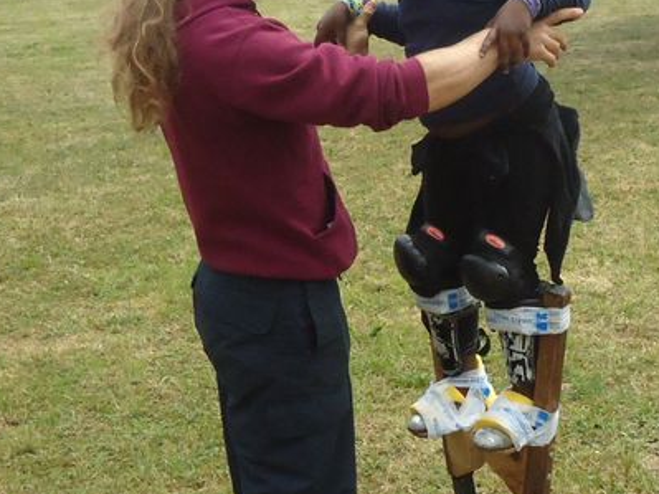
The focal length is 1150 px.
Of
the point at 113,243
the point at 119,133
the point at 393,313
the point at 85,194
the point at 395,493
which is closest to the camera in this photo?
the point at 395,493

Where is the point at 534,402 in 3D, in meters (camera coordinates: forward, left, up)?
(3.01, -0.54, -0.41)

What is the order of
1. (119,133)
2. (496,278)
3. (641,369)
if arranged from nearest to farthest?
(496,278) < (641,369) < (119,133)

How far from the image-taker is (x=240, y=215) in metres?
2.45

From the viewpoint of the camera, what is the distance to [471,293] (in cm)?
292

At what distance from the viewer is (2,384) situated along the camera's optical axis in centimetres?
528

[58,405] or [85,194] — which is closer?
[58,405]

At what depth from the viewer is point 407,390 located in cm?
484

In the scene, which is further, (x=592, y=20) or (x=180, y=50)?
(x=592, y=20)

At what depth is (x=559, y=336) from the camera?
2943mm

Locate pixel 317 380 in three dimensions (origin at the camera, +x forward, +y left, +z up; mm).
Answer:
(2549, 23, -292)

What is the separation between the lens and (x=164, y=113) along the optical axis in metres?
2.39

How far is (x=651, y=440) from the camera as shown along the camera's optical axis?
4220 millimetres

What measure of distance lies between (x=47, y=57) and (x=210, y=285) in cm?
1464

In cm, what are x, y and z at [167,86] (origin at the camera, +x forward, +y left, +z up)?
(232, 32, 32)

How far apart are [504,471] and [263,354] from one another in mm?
931

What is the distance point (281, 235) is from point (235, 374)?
0.33 m

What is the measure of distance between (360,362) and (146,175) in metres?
4.34

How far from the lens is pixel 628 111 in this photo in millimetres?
9990

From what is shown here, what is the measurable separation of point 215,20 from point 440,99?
0.47 metres

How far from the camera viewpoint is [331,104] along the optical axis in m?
2.20

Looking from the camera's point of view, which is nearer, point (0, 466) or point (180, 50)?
point (180, 50)

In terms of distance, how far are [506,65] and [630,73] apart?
32.9 feet
